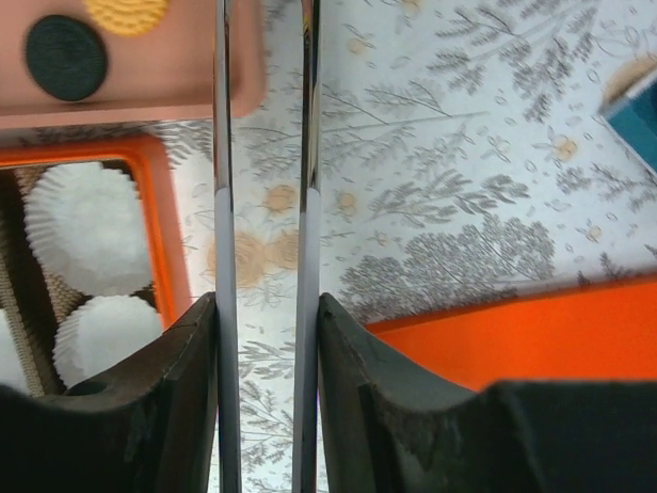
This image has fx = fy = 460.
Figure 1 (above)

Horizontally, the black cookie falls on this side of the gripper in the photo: left
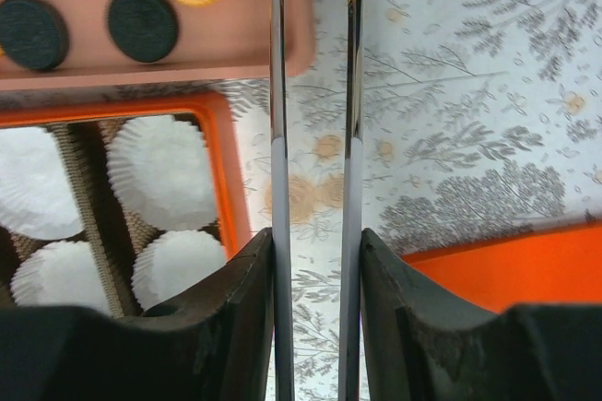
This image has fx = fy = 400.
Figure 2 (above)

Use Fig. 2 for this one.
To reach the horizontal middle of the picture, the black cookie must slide right.
